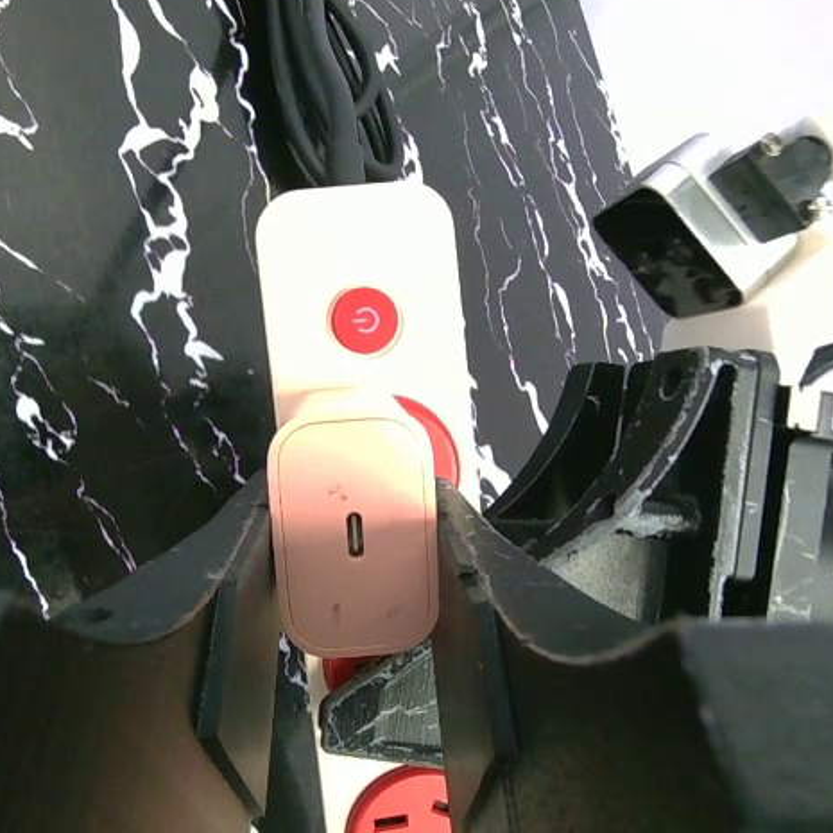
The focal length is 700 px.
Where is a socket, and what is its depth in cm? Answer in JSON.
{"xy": [357, 242], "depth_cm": 15.8}
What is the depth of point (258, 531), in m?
0.110
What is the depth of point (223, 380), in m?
0.227
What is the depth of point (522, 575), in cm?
9.2
